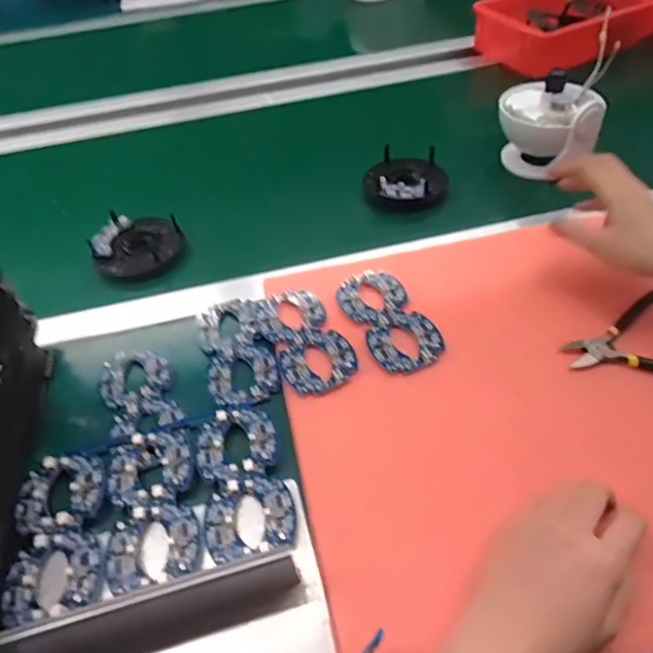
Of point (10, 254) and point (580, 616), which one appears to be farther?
point (10, 254)

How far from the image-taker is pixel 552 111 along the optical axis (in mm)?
611

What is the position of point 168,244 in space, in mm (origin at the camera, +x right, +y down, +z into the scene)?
(-183, -95, 607)

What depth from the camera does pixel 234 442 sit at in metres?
0.445

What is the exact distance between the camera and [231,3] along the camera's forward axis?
1.227m

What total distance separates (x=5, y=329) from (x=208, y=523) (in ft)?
0.828

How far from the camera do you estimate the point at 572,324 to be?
53.5cm

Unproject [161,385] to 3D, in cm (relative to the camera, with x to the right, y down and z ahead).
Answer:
(-15.1, 5.4, 47.9)

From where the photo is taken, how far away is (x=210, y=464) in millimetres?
414

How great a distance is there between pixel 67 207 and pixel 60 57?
62.1cm

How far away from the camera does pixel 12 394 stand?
0.440m

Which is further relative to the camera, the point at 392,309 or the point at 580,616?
the point at 392,309

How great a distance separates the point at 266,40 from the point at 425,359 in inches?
43.04

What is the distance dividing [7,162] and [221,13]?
0.610 metres

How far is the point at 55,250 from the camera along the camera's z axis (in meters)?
1.025

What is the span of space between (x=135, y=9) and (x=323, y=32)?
1.546 ft

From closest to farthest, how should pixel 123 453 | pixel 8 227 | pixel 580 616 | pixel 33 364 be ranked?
pixel 580 616 < pixel 123 453 < pixel 33 364 < pixel 8 227

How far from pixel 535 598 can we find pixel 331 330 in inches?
10.62

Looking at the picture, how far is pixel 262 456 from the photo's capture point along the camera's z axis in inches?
16.34

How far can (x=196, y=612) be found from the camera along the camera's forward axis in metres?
0.352

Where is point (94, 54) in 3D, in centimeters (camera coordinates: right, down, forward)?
(-60.1, -70.2, 135.1)

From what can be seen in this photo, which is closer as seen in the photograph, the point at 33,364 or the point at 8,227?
the point at 33,364

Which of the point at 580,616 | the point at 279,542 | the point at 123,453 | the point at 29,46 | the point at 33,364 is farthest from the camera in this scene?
the point at 29,46
